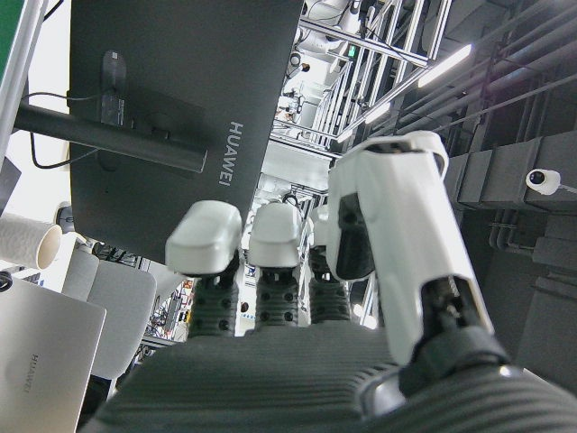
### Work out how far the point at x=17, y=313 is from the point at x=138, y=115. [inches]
17.5 inches or so.

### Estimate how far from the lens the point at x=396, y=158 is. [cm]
Roughly 12.8 centimetres from the viewpoint.

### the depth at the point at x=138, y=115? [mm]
Roughly 644 millimetres.

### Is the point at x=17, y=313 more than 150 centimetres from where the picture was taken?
No.

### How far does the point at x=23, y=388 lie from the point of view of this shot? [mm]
I'd estimate 764 millimetres.

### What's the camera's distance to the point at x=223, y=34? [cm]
The depth is 56.6 centimetres.

